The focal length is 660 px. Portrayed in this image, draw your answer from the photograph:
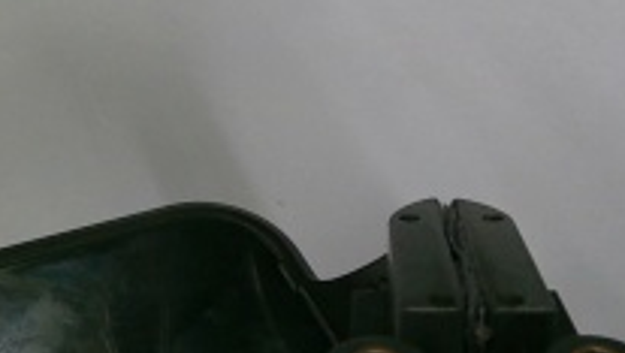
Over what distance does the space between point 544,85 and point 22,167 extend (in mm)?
197

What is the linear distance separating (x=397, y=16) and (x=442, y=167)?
0.07 meters

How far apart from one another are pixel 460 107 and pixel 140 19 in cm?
14.1

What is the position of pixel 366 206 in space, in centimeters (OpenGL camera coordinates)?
(1.9, -1.0, -21.9)

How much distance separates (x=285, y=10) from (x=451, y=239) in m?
0.19

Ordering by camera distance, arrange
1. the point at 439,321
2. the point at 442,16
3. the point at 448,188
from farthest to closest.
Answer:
the point at 442,16
the point at 448,188
the point at 439,321

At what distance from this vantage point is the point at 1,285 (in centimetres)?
9.6

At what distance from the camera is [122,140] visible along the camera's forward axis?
258mm

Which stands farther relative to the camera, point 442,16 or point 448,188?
point 442,16

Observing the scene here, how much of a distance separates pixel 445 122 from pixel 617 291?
0.08m

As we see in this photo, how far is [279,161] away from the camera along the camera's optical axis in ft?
0.78

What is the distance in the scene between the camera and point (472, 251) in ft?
0.30

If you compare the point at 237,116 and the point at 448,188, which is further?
the point at 237,116

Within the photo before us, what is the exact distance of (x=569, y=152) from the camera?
0.21 meters

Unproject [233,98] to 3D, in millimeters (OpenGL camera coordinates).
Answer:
(-29, 29, -255)

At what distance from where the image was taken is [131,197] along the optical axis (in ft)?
0.80

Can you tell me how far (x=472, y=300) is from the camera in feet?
0.27

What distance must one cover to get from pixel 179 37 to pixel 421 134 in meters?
0.11

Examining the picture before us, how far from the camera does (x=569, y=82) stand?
0.22m

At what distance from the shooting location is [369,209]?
219 mm

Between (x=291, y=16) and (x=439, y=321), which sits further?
(x=291, y=16)

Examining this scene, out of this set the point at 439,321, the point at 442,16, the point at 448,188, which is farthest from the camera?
the point at 442,16

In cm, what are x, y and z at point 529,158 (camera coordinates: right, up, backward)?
(7.2, 0.6, -21.2)
